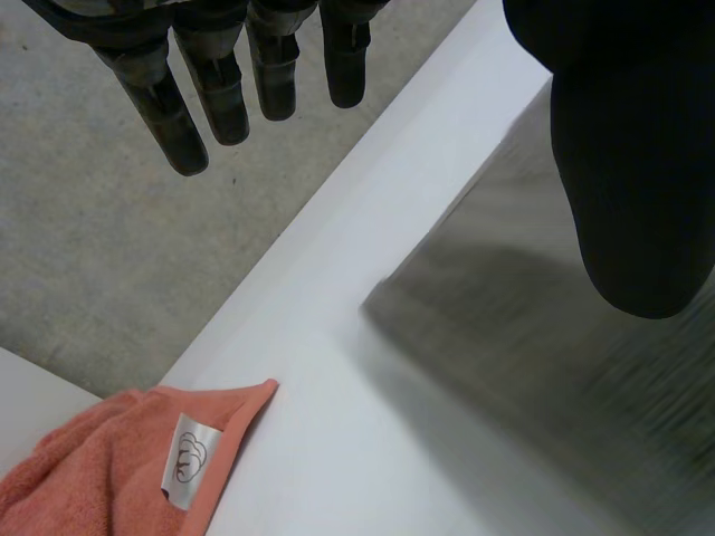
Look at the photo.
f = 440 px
[request] Estimate where the white tag is relative to the camera in 3D, returning x, y, z in inches with axes x forward, y left, z up.
[reply] (11.1, 4.4, -4.8)
